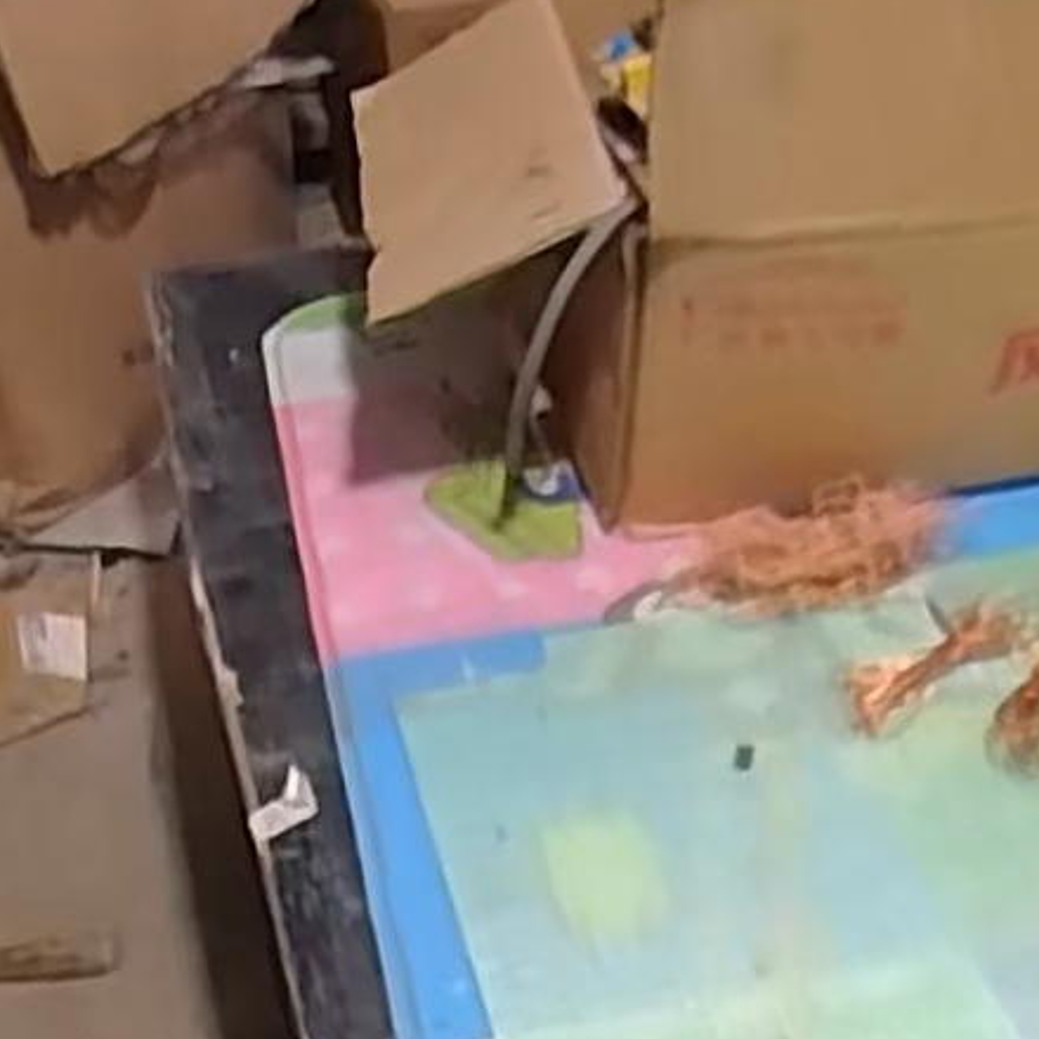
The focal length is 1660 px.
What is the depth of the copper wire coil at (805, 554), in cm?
76.5
